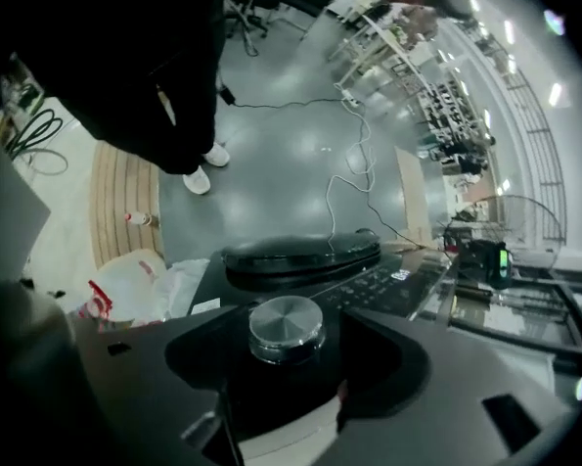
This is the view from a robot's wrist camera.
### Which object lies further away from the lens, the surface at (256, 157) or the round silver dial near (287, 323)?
The surface at (256, 157).

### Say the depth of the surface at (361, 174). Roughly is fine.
Approx. 126 centimetres.

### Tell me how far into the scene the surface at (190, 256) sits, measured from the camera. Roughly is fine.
Approx. 91 centimetres.

